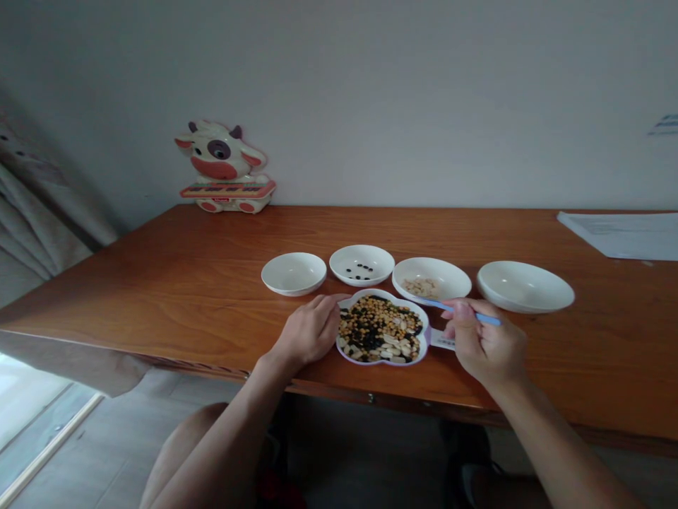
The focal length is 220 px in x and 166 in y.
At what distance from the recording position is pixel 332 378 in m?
0.30

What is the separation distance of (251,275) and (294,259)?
119 millimetres

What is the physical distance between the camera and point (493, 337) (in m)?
0.24

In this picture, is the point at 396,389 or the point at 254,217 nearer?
the point at 396,389

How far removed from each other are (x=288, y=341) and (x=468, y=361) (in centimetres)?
21.2

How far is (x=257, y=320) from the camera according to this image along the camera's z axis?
0.37m

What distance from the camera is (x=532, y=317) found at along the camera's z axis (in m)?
0.37

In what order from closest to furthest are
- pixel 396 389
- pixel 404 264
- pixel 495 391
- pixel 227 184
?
pixel 495 391
pixel 396 389
pixel 404 264
pixel 227 184

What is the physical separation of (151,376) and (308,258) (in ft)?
3.01

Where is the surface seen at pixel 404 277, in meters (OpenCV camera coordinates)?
(0.122, 0.057, 0.427)

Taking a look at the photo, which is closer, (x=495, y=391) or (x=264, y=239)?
(x=495, y=391)

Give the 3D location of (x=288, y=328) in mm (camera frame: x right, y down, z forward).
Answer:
(-74, 142, 314)

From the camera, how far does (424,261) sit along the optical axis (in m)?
0.40

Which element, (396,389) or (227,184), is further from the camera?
(227,184)

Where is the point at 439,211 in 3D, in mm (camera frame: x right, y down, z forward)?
(287, -161, 648)

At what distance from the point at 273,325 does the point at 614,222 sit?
84.9 centimetres

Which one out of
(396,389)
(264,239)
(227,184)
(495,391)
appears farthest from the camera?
(227,184)

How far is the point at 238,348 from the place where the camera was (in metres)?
0.33

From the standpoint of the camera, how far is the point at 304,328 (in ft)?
0.97

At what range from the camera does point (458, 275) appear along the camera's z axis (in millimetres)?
374

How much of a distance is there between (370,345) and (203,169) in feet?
2.39

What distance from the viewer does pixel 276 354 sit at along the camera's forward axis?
0.917ft

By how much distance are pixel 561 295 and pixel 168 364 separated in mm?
1124
